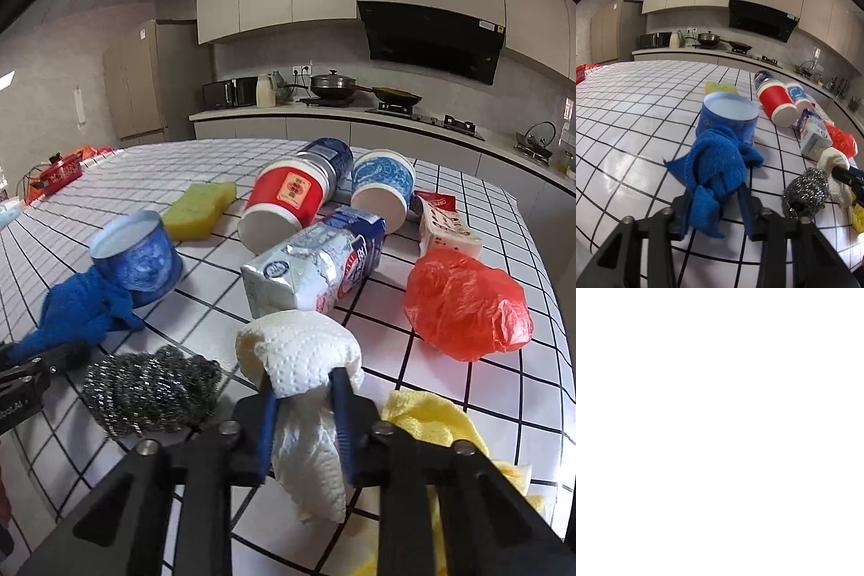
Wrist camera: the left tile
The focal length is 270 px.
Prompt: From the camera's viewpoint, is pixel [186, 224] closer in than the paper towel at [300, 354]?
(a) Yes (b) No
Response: (b) No

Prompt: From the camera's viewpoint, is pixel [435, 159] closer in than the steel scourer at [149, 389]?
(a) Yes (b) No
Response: (b) No

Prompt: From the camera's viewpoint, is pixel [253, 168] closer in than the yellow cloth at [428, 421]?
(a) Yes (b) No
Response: (b) No

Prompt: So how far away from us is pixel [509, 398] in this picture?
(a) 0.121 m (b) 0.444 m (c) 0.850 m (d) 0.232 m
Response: (a) 0.121 m

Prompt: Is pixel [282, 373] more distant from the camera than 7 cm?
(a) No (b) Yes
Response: (b) Yes

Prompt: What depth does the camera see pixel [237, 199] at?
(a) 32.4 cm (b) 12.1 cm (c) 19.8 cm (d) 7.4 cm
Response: (a) 32.4 cm

